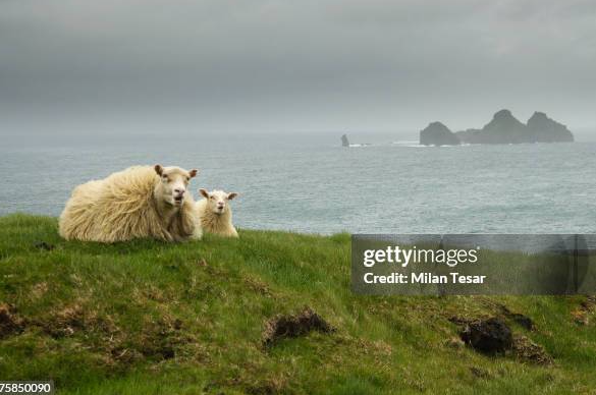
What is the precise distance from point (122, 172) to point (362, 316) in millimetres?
7440

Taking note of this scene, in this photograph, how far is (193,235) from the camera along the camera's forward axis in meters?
15.3

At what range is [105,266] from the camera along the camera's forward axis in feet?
38.6

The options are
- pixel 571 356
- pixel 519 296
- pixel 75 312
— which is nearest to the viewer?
pixel 75 312

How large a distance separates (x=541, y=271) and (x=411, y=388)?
10.7 metres

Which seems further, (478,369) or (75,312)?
(478,369)

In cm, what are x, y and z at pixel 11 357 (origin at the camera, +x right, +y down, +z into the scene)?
(-465, 261, 921)

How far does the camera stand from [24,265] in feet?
37.6

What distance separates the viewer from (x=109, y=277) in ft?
37.4

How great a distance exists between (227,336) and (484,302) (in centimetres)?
860

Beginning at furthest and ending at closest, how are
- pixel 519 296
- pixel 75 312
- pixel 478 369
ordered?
pixel 519 296 → pixel 478 369 → pixel 75 312

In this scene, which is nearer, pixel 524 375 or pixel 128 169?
pixel 524 375

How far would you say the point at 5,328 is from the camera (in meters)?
9.82

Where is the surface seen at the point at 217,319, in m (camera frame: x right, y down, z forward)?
(-1.59, 2.40, 11.20)

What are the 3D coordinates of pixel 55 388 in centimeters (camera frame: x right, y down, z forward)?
(-378, 298, 884)

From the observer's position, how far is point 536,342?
49.4 ft

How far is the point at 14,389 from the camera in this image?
8.65 metres

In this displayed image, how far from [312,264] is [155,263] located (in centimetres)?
483

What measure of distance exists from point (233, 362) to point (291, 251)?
6273mm

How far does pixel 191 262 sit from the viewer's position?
13072mm

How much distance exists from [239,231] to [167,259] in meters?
8.12

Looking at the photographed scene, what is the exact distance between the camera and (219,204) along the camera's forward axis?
18333 mm

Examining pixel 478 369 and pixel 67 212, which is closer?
pixel 478 369
